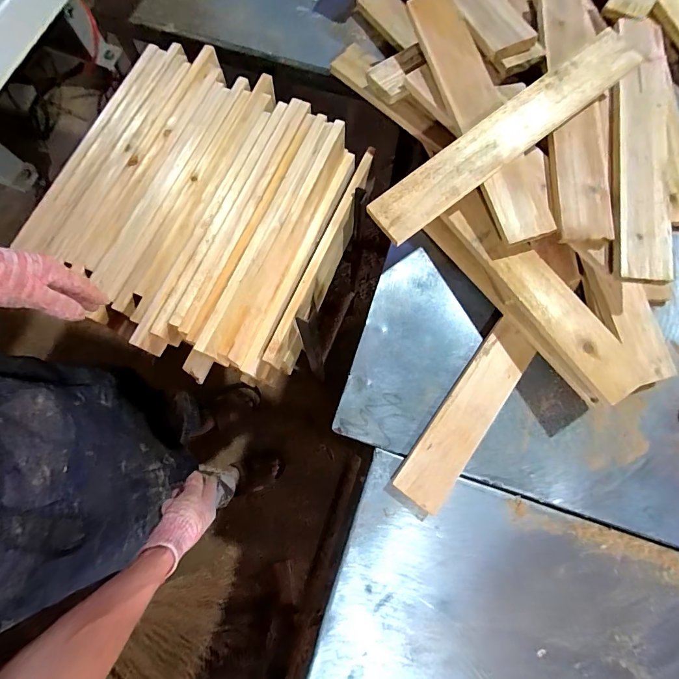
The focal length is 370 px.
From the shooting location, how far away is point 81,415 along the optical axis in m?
0.517

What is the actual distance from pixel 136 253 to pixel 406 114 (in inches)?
21.81

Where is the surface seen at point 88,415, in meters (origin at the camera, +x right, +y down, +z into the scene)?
(-0.362, 0.109, 0.531)

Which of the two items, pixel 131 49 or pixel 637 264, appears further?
pixel 131 49

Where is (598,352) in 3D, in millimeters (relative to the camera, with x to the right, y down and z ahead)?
(394, 19, 559)

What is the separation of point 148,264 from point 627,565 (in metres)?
0.907

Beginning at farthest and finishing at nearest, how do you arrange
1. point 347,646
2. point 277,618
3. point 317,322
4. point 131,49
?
point 317,322 > point 277,618 > point 131,49 > point 347,646

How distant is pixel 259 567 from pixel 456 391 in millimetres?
958

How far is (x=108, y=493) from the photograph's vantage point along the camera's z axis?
0.537m

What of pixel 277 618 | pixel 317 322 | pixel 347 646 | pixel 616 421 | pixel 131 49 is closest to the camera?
pixel 347 646

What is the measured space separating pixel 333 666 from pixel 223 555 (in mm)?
747

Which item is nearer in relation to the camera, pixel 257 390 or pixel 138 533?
pixel 138 533

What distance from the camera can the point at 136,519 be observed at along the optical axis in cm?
58.6

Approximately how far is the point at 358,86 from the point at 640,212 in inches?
21.53

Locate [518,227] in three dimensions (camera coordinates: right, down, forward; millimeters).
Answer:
(280, -175, 575)

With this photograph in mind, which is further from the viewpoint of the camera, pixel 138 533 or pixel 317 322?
pixel 317 322

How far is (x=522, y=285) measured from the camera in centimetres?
59.7

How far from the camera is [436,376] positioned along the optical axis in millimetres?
636

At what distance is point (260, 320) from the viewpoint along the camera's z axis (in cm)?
65.8

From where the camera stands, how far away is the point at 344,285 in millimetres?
1367

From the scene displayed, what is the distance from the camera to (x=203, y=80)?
70.3 cm

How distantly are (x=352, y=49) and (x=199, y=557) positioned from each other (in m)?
1.365

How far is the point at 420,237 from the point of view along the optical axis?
2.225 ft
